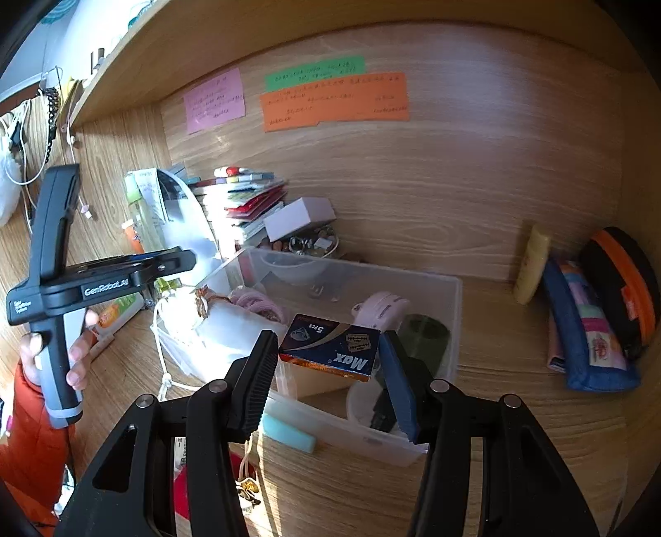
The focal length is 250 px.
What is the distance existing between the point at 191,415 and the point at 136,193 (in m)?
0.390

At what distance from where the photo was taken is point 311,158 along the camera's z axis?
1.102ft

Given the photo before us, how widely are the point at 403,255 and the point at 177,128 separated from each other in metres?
0.487

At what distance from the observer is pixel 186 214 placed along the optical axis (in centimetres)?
30.9

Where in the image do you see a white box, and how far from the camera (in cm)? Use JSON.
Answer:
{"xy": [300, 217], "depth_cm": 31.2}

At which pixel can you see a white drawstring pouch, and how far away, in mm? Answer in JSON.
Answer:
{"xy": [223, 326], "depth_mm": 165}

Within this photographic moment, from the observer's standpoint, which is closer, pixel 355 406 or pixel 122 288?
pixel 122 288

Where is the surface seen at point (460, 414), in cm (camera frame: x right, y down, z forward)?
(3.8, 4.0, 5.8)

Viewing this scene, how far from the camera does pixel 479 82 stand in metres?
0.189

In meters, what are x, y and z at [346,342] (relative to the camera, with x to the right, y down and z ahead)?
(0.010, 0.033, 0.122)

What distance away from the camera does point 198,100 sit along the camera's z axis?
334 millimetres

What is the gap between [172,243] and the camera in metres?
0.367

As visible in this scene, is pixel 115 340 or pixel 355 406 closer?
pixel 355 406

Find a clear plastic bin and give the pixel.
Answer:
(450, 298)

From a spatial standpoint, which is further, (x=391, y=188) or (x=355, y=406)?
(x=391, y=188)

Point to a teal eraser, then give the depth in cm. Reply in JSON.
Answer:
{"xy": [289, 432], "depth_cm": 17.1}

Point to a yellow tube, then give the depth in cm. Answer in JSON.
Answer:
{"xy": [533, 264], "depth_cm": 23.2}

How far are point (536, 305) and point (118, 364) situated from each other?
0.590 m

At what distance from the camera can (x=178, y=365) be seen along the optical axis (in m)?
0.240

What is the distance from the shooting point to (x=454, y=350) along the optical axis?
15.6 centimetres

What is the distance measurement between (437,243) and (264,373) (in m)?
0.311

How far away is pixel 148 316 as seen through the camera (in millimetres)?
346

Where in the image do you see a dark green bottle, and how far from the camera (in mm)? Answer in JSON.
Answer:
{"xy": [426, 339], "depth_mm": 163}
